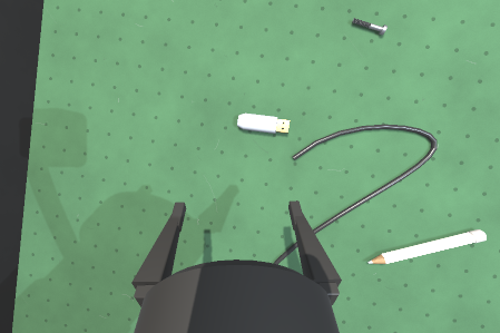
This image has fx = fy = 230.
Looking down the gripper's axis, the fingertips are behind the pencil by 0.8 centimeters.
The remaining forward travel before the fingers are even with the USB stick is 9.0 centimeters.
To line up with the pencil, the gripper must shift right.
